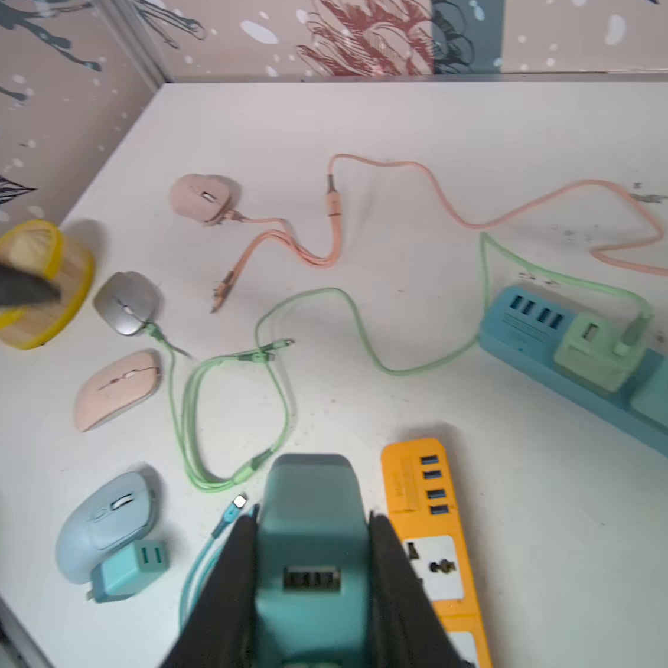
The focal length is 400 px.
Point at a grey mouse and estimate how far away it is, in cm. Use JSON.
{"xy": [126, 302], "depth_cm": 49.7}
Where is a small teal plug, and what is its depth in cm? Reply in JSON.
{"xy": [132, 570], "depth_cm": 32.5}
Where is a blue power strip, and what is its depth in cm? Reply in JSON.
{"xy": [575, 386], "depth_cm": 28.6}
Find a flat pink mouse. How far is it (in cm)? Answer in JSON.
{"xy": [116, 389], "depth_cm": 44.3}
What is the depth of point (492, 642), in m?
0.261
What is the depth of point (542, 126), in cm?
42.9
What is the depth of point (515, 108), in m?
0.452
